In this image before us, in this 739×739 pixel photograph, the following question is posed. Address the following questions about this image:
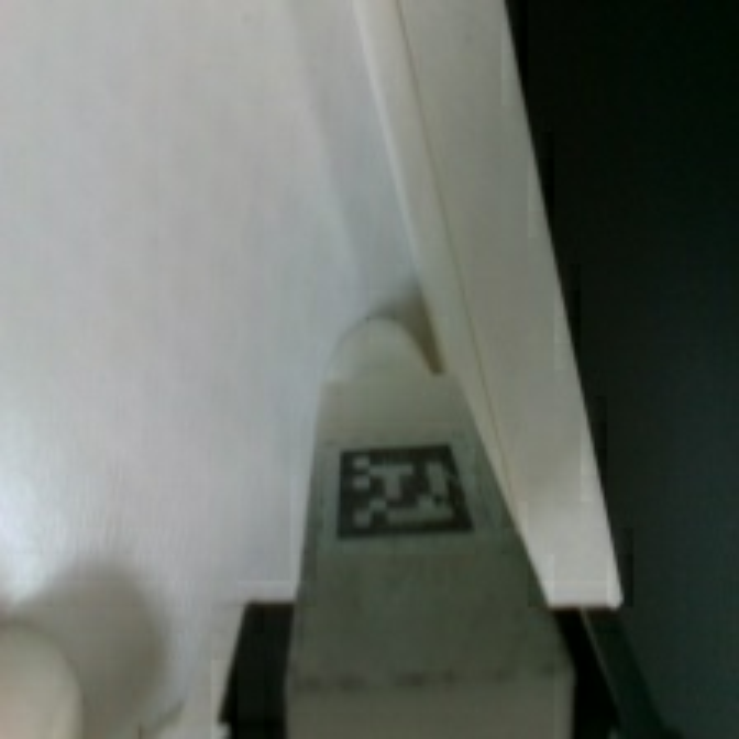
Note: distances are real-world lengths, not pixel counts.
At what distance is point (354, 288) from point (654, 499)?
9.9 centimetres

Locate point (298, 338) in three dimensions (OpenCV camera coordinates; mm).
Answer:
(-21, -4, 142)

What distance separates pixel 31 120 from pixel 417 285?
0.10 meters

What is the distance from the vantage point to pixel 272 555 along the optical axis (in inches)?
5.93

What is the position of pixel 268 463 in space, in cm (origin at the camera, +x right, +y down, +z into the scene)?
(-3.0, 1.6, 14.7)

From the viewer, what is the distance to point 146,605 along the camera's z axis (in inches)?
5.88

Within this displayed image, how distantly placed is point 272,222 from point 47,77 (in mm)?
57

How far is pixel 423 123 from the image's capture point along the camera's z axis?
0.372 feet

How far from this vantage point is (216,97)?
13.2 centimetres

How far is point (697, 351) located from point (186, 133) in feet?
0.48

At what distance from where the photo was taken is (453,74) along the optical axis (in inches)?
4.43

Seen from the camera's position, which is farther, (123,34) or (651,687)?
(651,687)

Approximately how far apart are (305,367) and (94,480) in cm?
6.0

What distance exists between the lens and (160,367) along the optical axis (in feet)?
0.46

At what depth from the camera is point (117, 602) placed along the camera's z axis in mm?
149

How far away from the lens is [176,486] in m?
0.14

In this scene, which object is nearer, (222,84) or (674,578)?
(222,84)

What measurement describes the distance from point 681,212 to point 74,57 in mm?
162

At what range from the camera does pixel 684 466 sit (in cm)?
15.9

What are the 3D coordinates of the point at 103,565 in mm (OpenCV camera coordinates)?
(-76, 32, 147)
